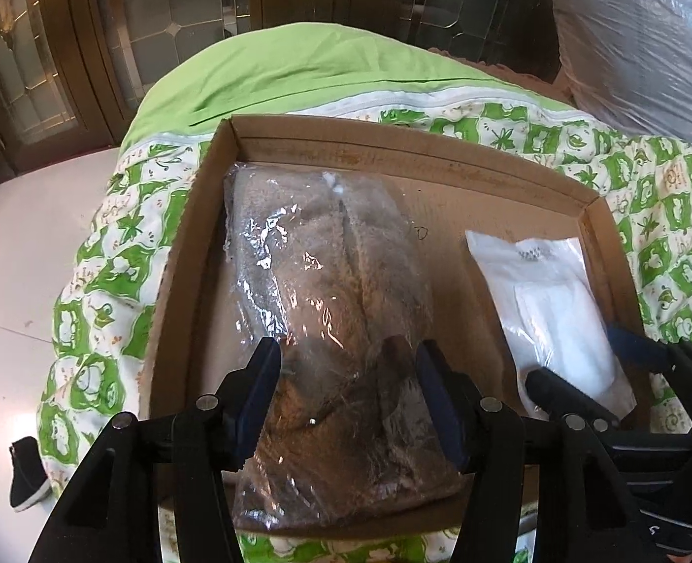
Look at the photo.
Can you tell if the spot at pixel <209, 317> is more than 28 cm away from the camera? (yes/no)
no
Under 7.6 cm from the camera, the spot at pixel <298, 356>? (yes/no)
no
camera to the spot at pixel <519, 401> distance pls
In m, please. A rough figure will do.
0.15 m
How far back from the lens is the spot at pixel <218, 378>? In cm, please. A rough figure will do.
13 cm
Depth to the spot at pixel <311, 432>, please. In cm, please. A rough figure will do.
11 cm
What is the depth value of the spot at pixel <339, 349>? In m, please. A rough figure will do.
0.13 m
